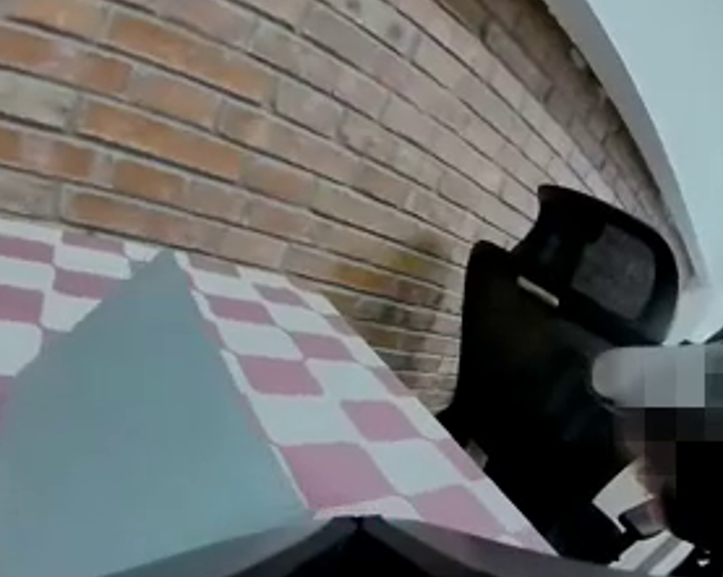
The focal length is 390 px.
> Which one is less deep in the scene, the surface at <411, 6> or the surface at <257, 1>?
surface at <257, 1>
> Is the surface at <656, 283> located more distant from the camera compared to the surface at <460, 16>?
No.
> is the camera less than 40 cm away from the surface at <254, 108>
No.
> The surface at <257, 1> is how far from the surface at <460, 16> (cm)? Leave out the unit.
35.9
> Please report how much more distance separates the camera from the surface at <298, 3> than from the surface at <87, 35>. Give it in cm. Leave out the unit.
11.2
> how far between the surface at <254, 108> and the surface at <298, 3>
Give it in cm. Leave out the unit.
16.2
